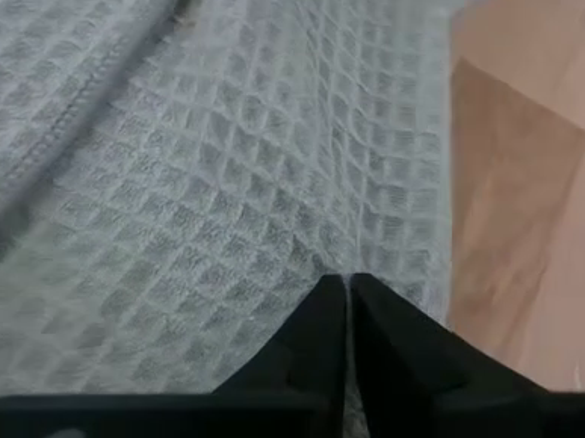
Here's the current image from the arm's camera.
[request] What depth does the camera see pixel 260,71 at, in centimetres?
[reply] Approximately 12 centimetres.
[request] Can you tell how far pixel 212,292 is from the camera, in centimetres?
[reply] I'd say 10 centimetres.
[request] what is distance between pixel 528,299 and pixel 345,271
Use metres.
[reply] Roughly 0.05 metres.
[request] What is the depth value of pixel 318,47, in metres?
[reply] Somewhere near 0.13 metres.
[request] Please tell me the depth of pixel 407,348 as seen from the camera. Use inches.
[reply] It's roughly 3 inches from the lens.
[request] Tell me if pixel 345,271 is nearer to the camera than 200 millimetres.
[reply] yes
